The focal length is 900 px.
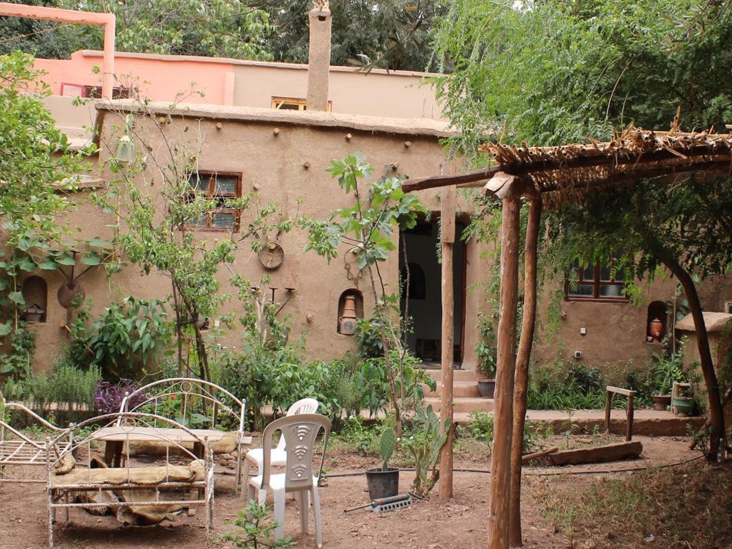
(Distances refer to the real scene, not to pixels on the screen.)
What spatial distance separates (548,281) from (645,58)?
18.7ft

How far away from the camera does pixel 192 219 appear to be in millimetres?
10213

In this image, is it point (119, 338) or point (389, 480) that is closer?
point (389, 480)

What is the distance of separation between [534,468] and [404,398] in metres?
1.47

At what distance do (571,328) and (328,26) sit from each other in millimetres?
5482

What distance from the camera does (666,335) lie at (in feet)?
41.8

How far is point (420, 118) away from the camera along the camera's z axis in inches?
508

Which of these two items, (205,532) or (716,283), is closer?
(205,532)

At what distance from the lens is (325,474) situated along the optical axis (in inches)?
324

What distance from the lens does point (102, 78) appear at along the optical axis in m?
16.2

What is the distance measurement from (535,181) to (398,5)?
46.1ft

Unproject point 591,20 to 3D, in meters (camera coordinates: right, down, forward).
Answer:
(1.78, -2.01, 6.99)

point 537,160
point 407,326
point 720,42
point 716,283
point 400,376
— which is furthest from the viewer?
point 716,283

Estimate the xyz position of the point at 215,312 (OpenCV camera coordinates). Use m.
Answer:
(-1.71, 0.44, 10.32)

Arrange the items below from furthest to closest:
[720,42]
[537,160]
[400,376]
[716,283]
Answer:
[716,283] → [400,376] → [720,42] → [537,160]

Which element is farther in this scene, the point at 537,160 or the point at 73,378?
the point at 73,378

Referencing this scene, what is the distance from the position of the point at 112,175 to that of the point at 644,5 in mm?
6994

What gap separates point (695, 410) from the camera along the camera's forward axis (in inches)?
449

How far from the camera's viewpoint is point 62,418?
10.0 metres

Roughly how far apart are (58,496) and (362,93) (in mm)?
10806

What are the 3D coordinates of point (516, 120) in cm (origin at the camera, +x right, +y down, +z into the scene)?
(133, -136, 786)

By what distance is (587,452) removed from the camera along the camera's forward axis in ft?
29.9

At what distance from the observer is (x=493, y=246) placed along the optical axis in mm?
11410
